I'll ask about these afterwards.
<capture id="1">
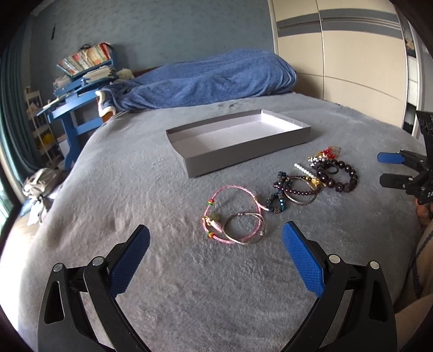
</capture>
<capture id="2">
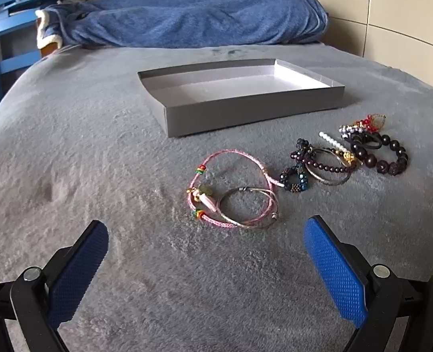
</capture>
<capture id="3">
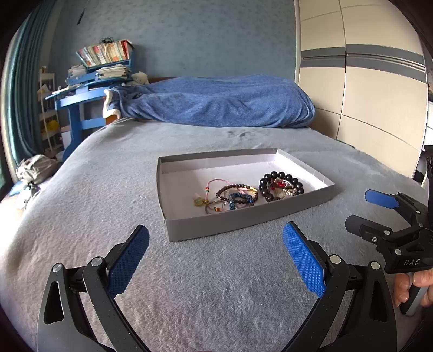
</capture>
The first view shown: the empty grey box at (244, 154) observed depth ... 277 mm
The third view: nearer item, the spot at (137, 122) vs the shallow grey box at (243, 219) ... The shallow grey box at (243, 219)
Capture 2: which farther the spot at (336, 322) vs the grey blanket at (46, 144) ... The grey blanket at (46, 144)
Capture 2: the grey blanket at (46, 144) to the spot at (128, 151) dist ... 111 mm
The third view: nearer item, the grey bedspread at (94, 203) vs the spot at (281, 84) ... The grey bedspread at (94, 203)
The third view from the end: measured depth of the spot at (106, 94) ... 761 mm
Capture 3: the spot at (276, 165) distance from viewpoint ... 393 mm
